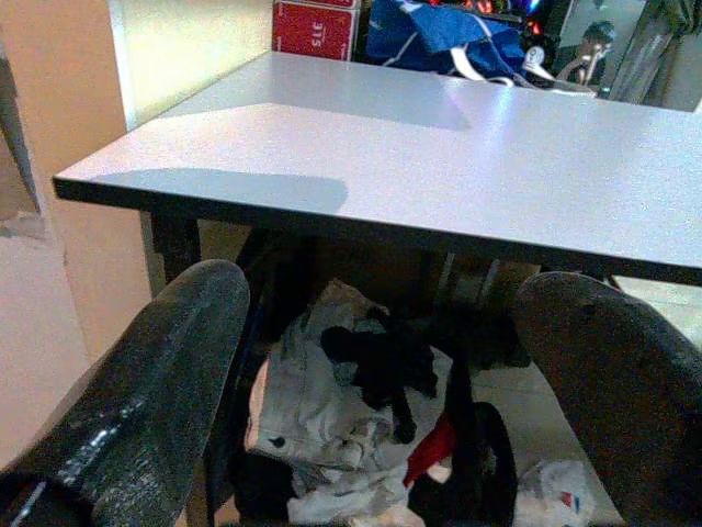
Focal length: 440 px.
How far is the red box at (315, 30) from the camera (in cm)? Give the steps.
Physical span ≈ 15.5 cm
Opposite edges: (273, 25), (355, 35)
Span in pixels = √((355 - 273)² + (35 - 25)²) = 83 px
Depth = focal length · physical span / span in pixels = 440 · 15.5 / 83 = 82.2 cm
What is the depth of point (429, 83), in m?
0.744
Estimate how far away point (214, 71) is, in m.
0.586
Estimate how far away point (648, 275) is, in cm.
31.3
